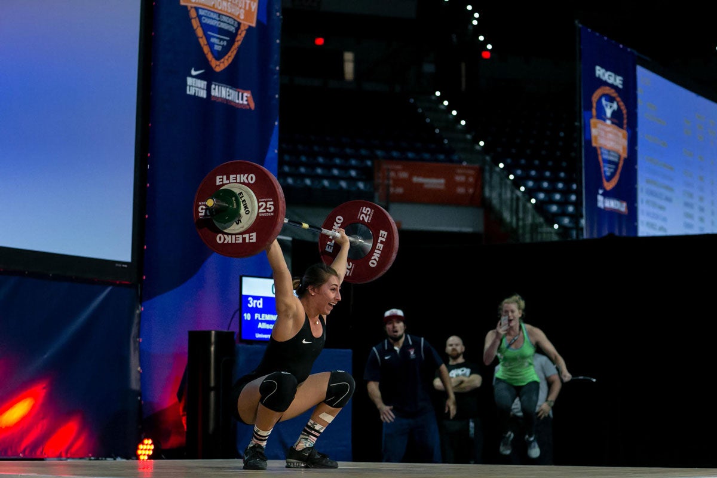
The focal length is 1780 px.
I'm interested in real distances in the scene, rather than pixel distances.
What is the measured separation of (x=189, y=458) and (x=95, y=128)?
6.83 feet

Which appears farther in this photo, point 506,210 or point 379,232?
point 506,210

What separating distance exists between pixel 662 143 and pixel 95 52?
7554 mm

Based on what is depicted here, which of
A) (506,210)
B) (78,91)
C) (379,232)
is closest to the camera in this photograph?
(379,232)

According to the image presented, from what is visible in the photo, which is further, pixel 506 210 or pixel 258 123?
pixel 506 210

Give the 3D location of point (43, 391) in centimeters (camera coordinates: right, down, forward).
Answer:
(-179, 87, 1011)

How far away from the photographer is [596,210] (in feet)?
47.9

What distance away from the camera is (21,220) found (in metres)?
9.89

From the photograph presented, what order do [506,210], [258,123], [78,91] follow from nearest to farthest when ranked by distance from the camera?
[78,91] → [258,123] → [506,210]

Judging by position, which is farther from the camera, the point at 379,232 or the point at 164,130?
the point at 164,130

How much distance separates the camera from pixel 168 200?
11.4 meters

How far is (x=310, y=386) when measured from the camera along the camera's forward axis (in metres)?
7.29

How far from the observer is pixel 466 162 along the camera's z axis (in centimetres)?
2699

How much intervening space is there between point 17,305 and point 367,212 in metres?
2.55

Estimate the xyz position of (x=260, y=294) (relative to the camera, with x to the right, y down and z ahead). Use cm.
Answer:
(-64, 36, 1166)

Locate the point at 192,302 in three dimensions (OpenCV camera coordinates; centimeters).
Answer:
(-108, 41, 1153)

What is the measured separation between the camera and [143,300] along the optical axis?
1123 cm

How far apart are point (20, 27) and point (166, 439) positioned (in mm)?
2797

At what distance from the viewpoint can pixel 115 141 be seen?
36.1 ft

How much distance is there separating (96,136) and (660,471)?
15.9ft

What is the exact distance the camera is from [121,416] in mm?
10844

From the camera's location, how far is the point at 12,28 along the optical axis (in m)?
9.95

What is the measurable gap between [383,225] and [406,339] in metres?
3.83
